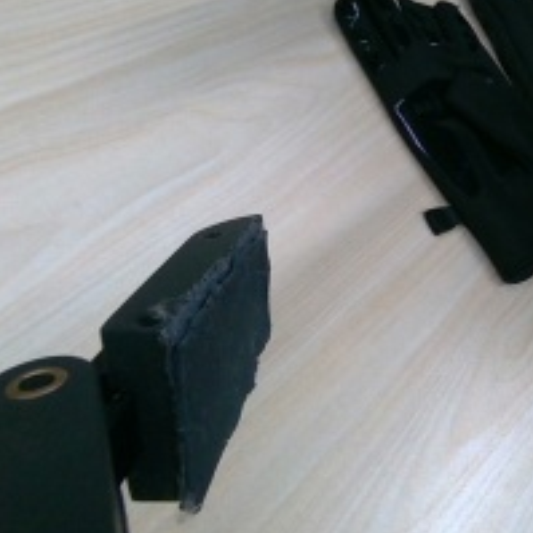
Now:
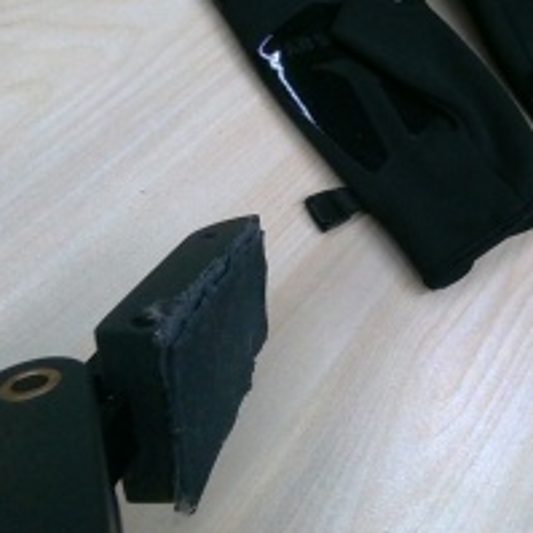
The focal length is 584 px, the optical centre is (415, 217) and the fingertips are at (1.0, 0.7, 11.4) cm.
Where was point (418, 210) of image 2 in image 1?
[501, 227]
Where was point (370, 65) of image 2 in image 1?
[470, 124]
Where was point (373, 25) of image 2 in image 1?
[473, 96]
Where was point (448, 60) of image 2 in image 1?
[523, 125]
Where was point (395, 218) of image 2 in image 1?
[484, 231]
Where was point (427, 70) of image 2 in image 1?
[509, 131]
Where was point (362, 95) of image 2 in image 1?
[464, 144]
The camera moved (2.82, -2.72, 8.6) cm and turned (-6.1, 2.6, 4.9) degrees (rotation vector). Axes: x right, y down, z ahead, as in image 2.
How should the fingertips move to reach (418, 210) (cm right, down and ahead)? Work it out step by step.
Match in image 1: (501, 227)
Lens distortion: small
Corrected for the turn = (501, 227) rotated by (6.1, -2.6, -4.9) degrees = (472, 159)
Parallax in x = 472 − 418 = 54 px
Pixels from centre = 472 − 415 = 57 px
Depth = (focal length × move right − pixels from centre × move ahead) ÷ parallax = (584 × 2.82 − 57 × 8.6) ÷ 54 = (1646.88 − 490.2) ÷ 54 = 1156.68 ÷ 54 = 21.4 cm
Right of the camera = (x − centre x) × depth ÷ focal length = (418 − 415) × 21.4 ÷ 584 = 0.1 cm
Down from the camera = (y − centre y) × depth ÷ focal length = (210 − 217) × 21.4 ÷ 584 = -0.3 cm
Offset = (right, down, depth) − fingertips = (0.1, -0.3, 21.4) − (1.0, 0.7, 11.4) = (-0.9, -1.0, 10.0) cm
Would the fingertips close on that exact spot? no
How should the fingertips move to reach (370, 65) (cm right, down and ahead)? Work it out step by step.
Match in image 1: (470, 124)
Lens distortion: small
Corrected for the turn = (470, 124) rotated by (6.1, -2.6, -4.9) degrees = (433, 56)
Parallax in x = 433 − 370 = 63 px
Pixels from centre = 433 − 415 = 18 px
Depth = (focal length × move right − pixels from centre × move ahead) ÷ parallax = (584 × 2.82 − 18 × 8.6) ÷ 63 = (1646.88 − 154.8) ÷ 63 = 1492.08 ÷ 63 = 23.7 cm
Right of the camera = (x − centre x) × depth ÷ focal length = (370 − 415) × 23.7 ÷ 584 = -1.8 cm
Down from the camera = (y − centre y) × depth ÷ focal length = (65 − 217) × 23.7 ÷ 584 = -6.2 cm
Offset = (right, down, depth) − fingertips = (-1.8, -6.2, 23.7) − (1.0, 0.7, 11.4) = (-2.8, -6.9, 12.3) cm
Would the fingertips close on that exact spot? no
